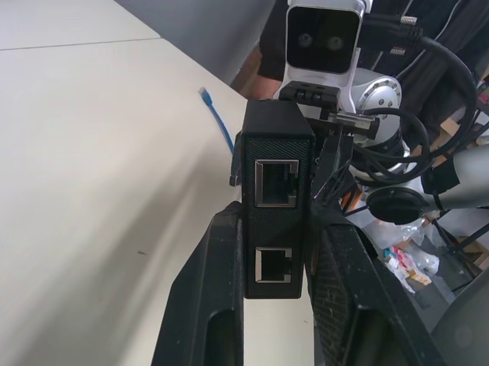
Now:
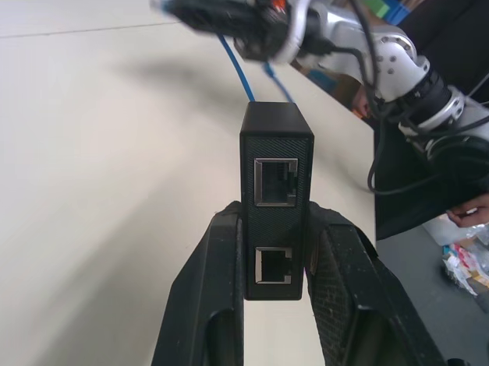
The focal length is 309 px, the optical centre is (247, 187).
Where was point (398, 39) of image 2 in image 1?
moved
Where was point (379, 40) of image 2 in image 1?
moved
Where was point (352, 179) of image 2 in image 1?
hidden
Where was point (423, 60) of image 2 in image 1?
moved
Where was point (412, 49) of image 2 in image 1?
moved
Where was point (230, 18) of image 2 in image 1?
moved
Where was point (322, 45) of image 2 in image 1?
moved
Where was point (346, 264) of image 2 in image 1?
on the gripper
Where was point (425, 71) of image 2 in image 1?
moved
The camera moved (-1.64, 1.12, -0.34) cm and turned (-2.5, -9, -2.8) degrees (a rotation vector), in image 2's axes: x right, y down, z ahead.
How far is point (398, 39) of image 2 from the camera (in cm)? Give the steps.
Match in image 1: it moved, so can't triangulate
Depth by eye ≈ 28.7 cm
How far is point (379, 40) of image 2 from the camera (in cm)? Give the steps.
Match in image 1: it moved, so can't triangulate
Depth by eye ≈ 29.0 cm
